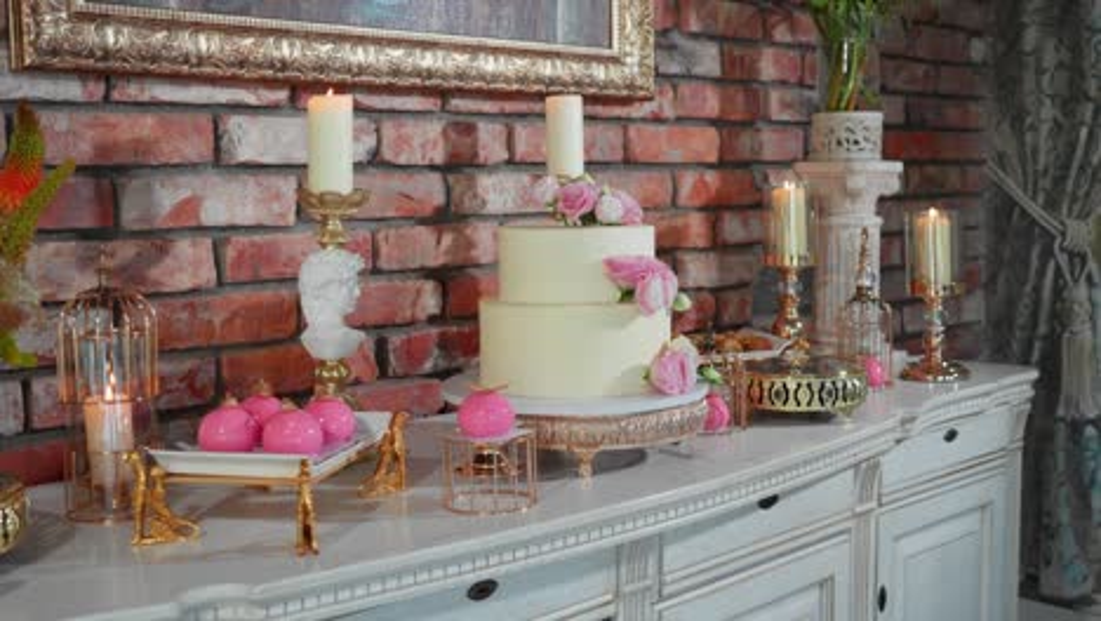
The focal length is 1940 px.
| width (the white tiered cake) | 23 cm |
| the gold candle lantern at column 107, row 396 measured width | 11 cm |
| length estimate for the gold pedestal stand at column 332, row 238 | 25 cm |
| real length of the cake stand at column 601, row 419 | 30 cm |
